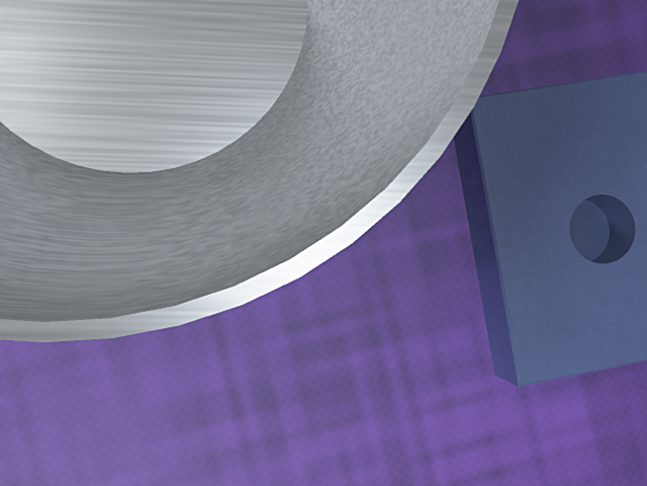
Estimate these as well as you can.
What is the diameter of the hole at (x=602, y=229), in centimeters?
1.5 cm
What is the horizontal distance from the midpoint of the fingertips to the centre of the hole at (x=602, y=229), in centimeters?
7.1 cm
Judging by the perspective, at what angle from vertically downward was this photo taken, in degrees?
6 degrees
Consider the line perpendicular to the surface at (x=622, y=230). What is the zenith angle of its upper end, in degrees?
90 degrees
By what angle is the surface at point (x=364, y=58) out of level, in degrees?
58 degrees
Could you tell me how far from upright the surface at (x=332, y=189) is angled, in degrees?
25 degrees
